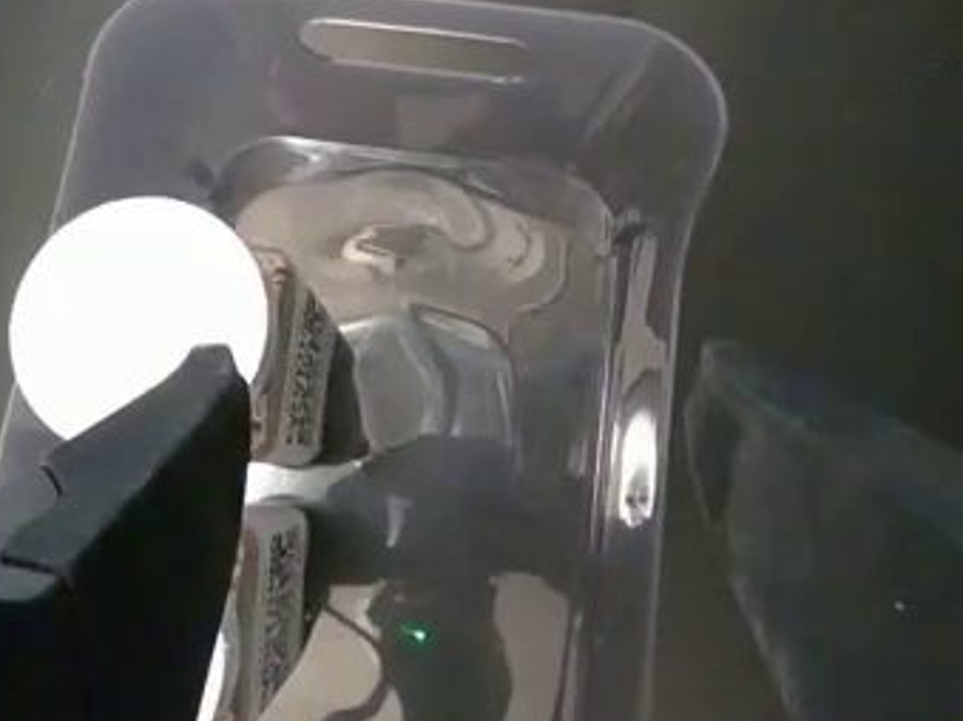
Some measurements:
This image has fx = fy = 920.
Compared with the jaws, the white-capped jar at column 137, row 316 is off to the left.
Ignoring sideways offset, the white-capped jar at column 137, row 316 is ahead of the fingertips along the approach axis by 50 mm.
